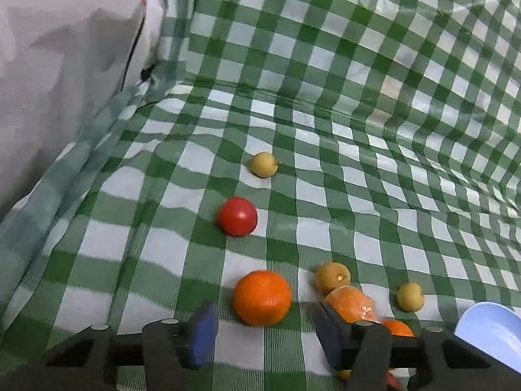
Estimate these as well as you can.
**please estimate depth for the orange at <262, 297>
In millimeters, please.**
195 millimeters

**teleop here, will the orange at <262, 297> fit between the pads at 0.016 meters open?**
no

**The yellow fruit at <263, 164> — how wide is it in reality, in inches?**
1.0 inches

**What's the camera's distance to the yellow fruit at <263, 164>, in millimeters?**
307 millimeters

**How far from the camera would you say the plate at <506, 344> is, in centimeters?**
25.7 centimeters

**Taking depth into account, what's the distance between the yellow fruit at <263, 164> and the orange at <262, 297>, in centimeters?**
15.3 centimeters

